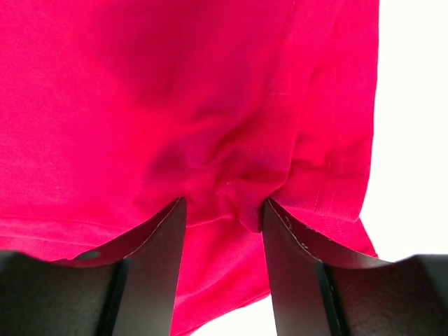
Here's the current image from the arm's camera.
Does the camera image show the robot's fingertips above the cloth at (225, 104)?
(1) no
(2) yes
(1) no

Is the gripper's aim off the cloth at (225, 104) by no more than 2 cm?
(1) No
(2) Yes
(1) No

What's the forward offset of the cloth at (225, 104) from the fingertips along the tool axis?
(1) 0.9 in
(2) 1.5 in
(2) 1.5 in

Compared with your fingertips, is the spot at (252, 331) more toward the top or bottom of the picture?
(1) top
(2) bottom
(2) bottom

